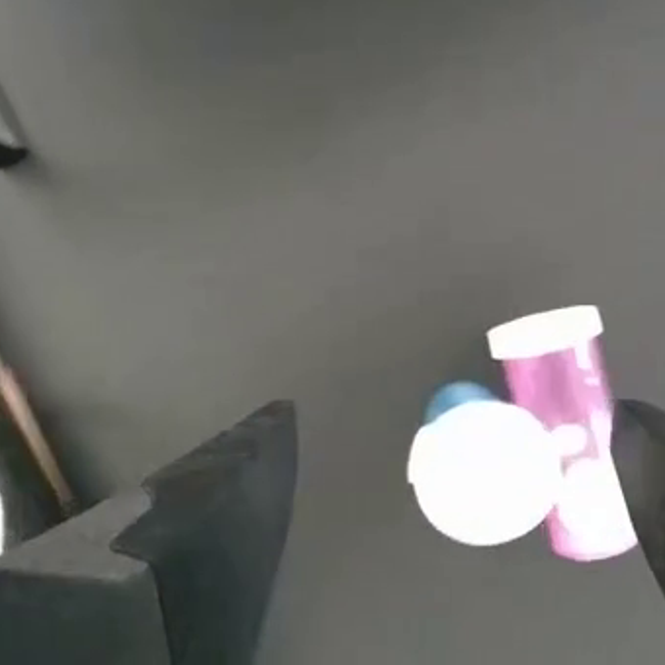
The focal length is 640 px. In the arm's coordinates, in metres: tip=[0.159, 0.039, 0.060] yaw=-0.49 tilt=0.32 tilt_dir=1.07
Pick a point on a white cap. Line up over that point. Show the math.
White cap: at (484, 474)
Where the gripper would land: (446, 418)
Error right in the image ≈ 0.007 m
Error up in the image ≈ -0.011 m
Image right, in the arm's axes = (cos(yaw), sin(yaw)) = (cos(-0.49), sin(-0.49)) = (0.882, -0.471)
Image up, in the arm's axes = (-sin(yaw), cos(yaw)) = (0.471, 0.882)
Move = error right * image right + error up * image up = 0.007 * (0.882, -0.471) + (-0.011) * (0.471, 0.882) = (0.001, -0.013) m
New position = tip + move = (0.159, 0.039) + (0.001, -0.013) = (0.160, 0.026) m
Distance to move = sqrt(0.001^2 + (-0.013)^2) = 0.013 m
Lined up before the move (within 0.02 m)? 0.013 < 0.02, so yes
